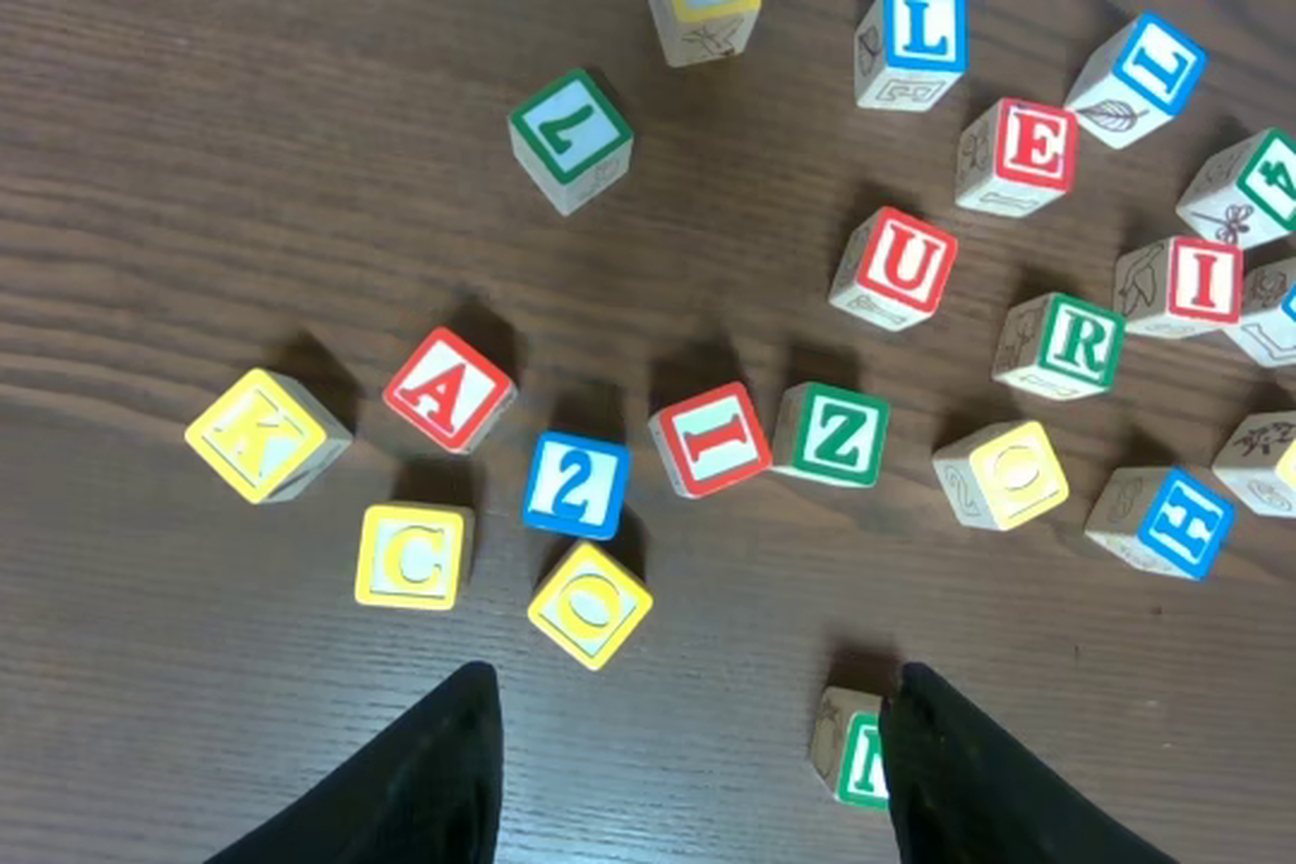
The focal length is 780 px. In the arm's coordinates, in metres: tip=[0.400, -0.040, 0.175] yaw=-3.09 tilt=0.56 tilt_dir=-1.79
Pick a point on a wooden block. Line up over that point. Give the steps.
Wooden block: pixel (589, 610)
Where the gripper would land: (603, 578)
Error right in the picture ~ -0.004 m
Error up in the picture ~ -0.010 m
Picture right, in the arm's axes = (cos(yaw), sin(yaw)) = (cos(-3.09), sin(-3.09)) = (-0.999, -0.052)
Picture up, in the arm's axes = (-sin(yaw), cos(yaw)) = (0.052, -0.999)
Move = error right * picture right + error up * picture up = -0.004 * (-0.999, -0.052) + (-0.010) * (0.052, -0.999) = (0.003, 0.010) m
New position = tip + move = (0.400, -0.040) + (0.003, 0.010) = (0.403, -0.030) m
Length of the move = sqrt(0.003**2 + 0.010**2) = 0.010 m
Lined up already (within 0.02 m)? 0.010 < 0.02, so yes
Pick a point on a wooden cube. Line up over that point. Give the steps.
Wooden cube: pixel (1261, 181)
Where the gripper would land: (603, 578)
Error right in the picture ~ 0.239 m
Error up in the picture ~ 0.145 m
Picture right, in the arm's axes = (cos(yaw), sin(yaw)) = (cos(-3.09), sin(-3.09)) = (-0.999, -0.052)
Picture up, in the arm's axes = (-sin(yaw), cos(yaw)) = (0.052, -0.999)
Move = error right * picture right + error up * picture up = 0.239 * (-0.999, -0.052) + 0.145 * (0.052, -0.999) = (-0.231, -0.157) m
New position = tip + move = (0.400, -0.040) + (-0.231, -0.157) = (0.169, -0.197) m
Length of the move = sqrt((-0.231)**2 + (-0.157)**2) = 0.279 m
Lined up already (within 0.02 m)? 0.279 >= 0.02, so no
